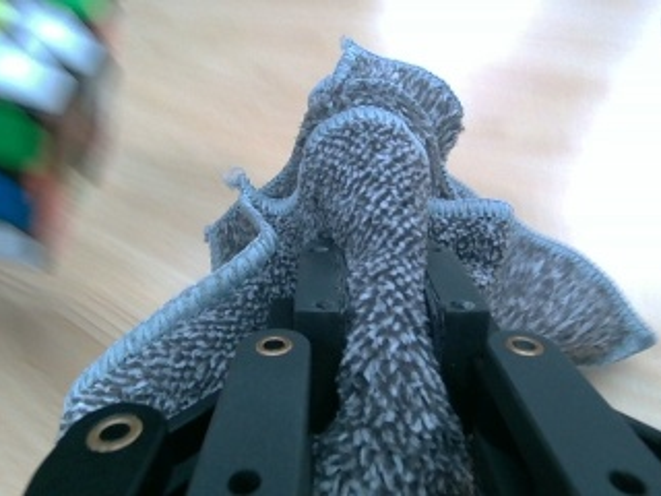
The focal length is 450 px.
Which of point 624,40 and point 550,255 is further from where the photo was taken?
point 624,40

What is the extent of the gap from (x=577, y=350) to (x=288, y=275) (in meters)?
0.100

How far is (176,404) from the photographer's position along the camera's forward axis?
3.26 inches

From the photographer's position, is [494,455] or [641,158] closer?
[494,455]

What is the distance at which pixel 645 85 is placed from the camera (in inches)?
10.59

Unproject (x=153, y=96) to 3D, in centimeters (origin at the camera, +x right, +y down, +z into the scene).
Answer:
(-13.0, -11.2, 33.2)

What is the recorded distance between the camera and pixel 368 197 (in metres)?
0.092

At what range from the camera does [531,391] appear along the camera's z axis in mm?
61

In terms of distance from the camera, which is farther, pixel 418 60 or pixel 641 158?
pixel 418 60

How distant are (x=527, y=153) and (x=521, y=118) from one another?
0.113 ft

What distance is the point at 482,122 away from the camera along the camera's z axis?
26.3 cm

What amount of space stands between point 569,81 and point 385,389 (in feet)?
0.937

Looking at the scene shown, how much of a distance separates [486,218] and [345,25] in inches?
12.38

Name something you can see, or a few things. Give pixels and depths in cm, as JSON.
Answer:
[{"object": "bunched grey cloth", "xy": [385, 218], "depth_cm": 8.9}]

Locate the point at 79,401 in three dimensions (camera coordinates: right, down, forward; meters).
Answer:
(-0.048, 0.030, 0.086)

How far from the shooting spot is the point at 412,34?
0.353 meters

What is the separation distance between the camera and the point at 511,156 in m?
0.240

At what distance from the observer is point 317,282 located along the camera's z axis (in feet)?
0.273
